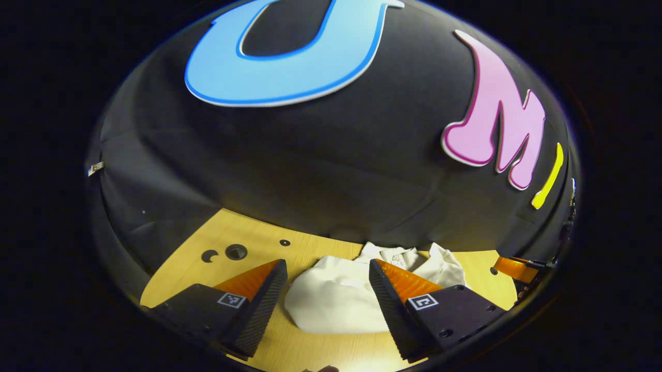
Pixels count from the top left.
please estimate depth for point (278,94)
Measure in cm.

I'd say 15.9cm.

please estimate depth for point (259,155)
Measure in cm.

Estimated at 23.3cm.

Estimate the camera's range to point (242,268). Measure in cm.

Estimated at 27.2cm.

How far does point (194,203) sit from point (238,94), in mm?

Around 381mm.

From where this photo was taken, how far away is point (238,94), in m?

I'd say 0.156m.

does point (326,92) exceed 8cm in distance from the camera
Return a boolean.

True

